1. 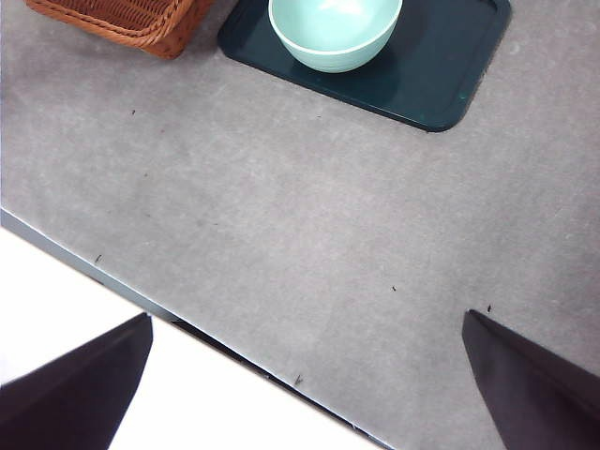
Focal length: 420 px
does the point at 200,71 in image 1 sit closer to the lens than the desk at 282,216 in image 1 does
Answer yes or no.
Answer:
No
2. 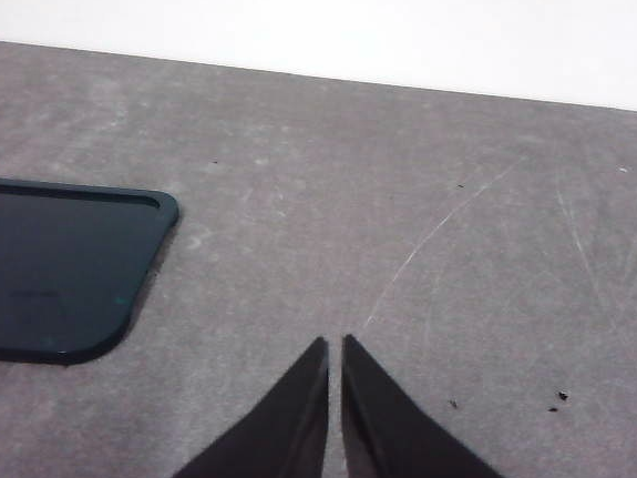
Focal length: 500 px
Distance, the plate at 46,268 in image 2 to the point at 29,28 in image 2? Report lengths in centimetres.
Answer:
51.9 centimetres
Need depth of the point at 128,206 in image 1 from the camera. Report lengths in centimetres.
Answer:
41.1 centimetres
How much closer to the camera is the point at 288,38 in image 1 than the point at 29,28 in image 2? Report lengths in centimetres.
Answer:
27.4 centimetres
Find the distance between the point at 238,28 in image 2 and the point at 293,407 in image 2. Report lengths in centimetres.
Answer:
65.8 centimetres
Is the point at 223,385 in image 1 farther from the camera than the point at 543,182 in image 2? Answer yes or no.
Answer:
No
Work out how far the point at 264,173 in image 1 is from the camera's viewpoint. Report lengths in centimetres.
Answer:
40.1 centimetres
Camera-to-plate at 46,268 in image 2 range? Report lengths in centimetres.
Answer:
30.6 centimetres
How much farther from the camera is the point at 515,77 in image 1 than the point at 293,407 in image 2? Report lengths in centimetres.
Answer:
30.6 centimetres
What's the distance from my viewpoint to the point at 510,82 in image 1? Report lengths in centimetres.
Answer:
39.3 centimetres
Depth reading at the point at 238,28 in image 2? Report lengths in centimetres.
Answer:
66.1 centimetres
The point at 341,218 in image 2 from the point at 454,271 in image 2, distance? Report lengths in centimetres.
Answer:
9.8 centimetres
